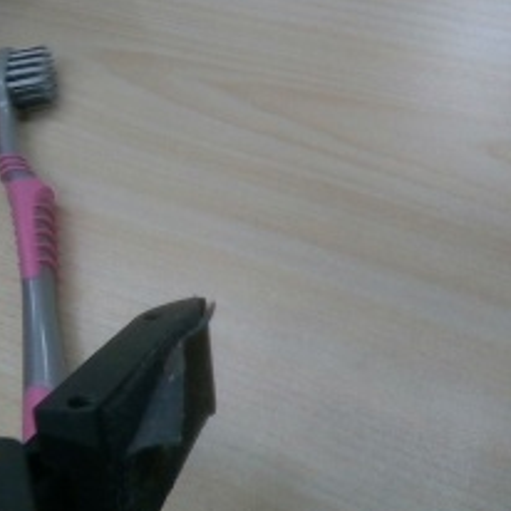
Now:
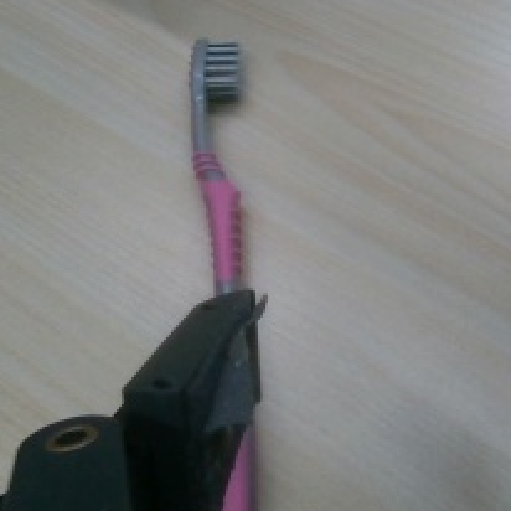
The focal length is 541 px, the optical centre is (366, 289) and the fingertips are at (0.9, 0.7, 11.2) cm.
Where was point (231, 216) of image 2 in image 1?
[36, 210]
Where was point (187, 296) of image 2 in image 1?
out of view
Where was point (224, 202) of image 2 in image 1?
[28, 197]
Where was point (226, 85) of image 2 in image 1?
[33, 87]
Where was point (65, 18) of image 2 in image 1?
out of view
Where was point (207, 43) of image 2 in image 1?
[9, 51]
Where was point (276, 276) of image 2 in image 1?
[103, 268]
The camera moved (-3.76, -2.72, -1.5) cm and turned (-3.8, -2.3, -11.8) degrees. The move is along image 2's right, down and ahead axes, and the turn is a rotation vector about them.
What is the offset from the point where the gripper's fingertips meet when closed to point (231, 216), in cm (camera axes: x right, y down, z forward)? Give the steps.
Match in image 1: (36, 210)
Lens distortion: small
Without the rotation = (36, 210) rotated by (3.8, 2.3, 11.8) degrees = (86, 112)
Shift in x = 86 − 231 = -145 px
Pixels from centre = 86 − 366 = -280 px
Depth = (focal length × move right − pixels from centre × move ahead) / shift = (541 × (-3.76) − (-280) × (-1.5)) / (-145) = (-2034.16 − 420) / (-145) = -2454.16 / (-145) = 16.9 cm
Right of the camera = (x − centre x) × depth / focal length = (231 − 366) × 16.9 / 541 = -4.2 cm
Down from the camera = (y − centre y) × depth / focal length = (216 − 289) × 16.9 / 541 = -2.3 cm
From the fingertips = (right, down, depth) − fingertips = (-4.2, -2.3, 16.9) − (0.9, 0.7, 11.2) = (-5.1, -3.0, 5.7) cm
Would the fingertips close on that exact spot? no
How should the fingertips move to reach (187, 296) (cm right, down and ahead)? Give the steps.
Match in image 1: out of view, so can't triangulate
Estimated depth ≈ 16.6 cm
Right of the camera = (x − centre x) × depth / focal length = (187 − 366) × 16.6 / 541 = -5.5 cm
Down from the camera = (y − centre y) × depth / focal length = (296 − 289) × 16.6 / 541 = 0.2 cm
From the fingertips = (right, down, depth) − fingertips = (-5.5, 0.2, 16.6) − (0.9, 0.7, 11.2) = (-6.4, -0.5, 5.4) cm
Would the fingertips close on that exact spot? no
